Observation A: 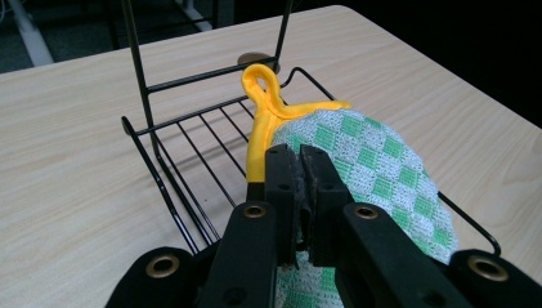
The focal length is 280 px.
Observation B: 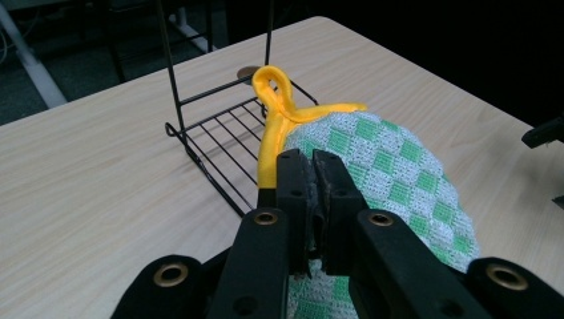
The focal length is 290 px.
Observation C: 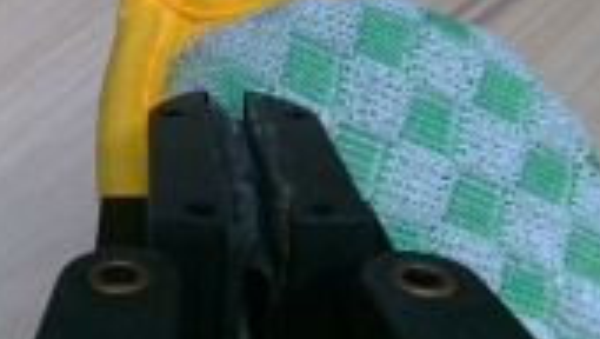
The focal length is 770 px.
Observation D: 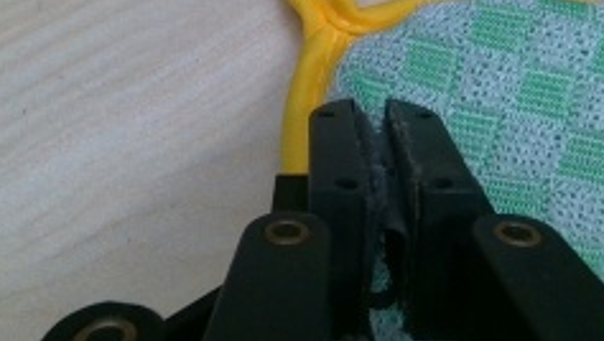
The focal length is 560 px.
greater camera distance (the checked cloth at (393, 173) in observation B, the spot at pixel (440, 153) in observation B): the spot at pixel (440, 153) in observation B
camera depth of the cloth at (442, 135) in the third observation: 13.4cm
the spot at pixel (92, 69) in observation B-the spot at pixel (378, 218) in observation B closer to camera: the spot at pixel (378, 218) in observation B
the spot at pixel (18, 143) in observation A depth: 20.6cm
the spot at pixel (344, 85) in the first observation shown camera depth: 32.5cm
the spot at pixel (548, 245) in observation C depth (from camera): 13.6cm
